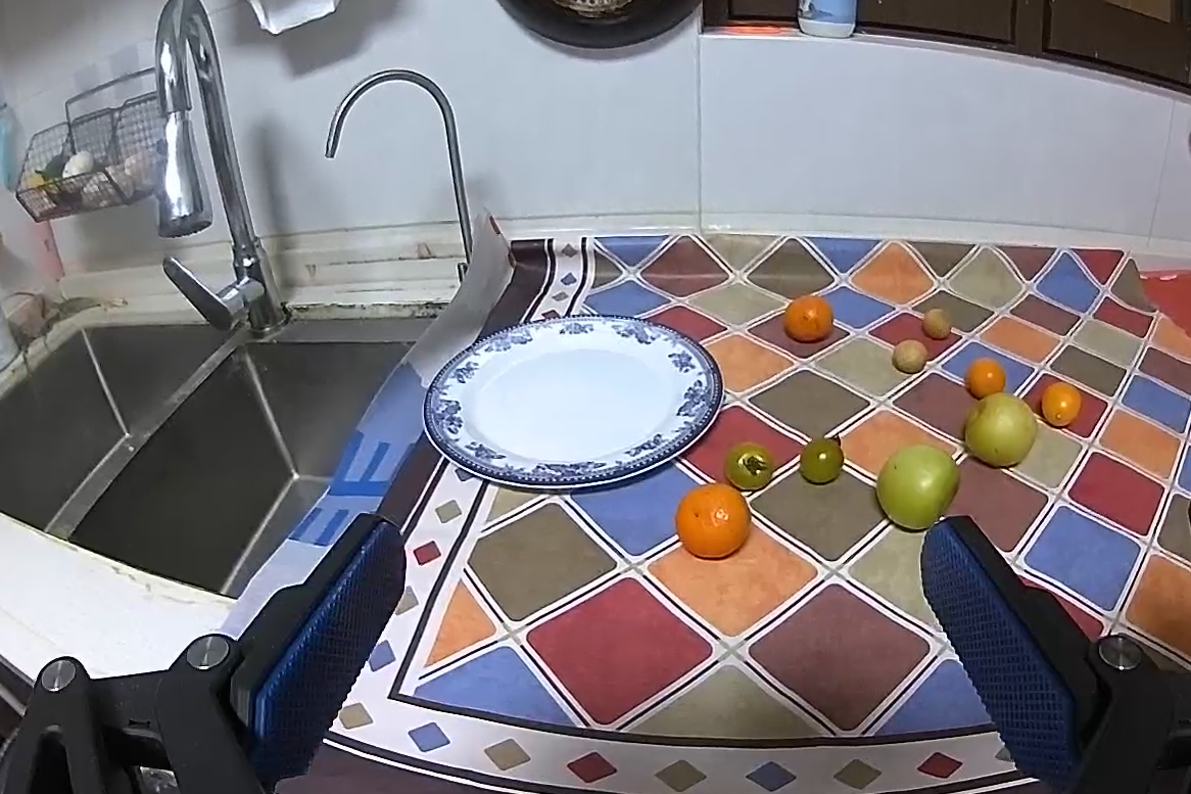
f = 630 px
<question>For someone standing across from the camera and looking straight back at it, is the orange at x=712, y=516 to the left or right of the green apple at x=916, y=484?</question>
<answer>Right.</answer>
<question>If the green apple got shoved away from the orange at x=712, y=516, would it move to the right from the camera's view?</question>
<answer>Yes.</answer>
